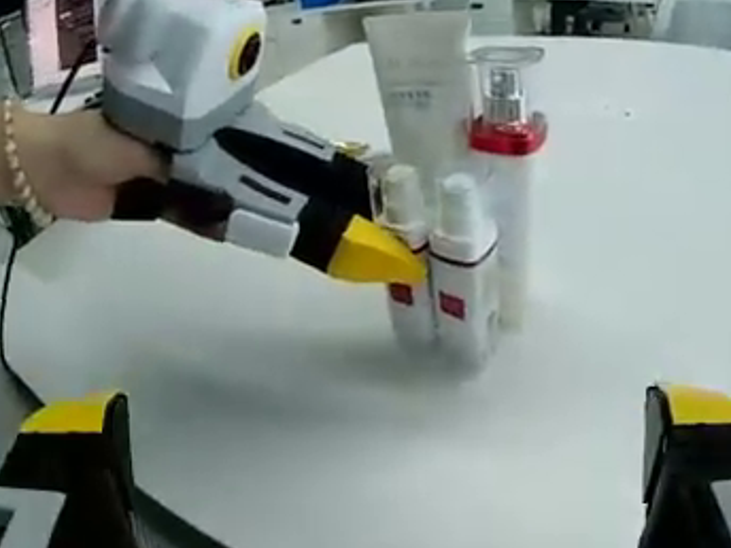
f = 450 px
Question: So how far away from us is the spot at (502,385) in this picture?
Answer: 24.8 centimetres

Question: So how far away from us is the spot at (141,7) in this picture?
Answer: 14.7 centimetres

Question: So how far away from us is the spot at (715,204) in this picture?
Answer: 32.3 centimetres

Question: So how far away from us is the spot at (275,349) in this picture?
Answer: 30.4 centimetres

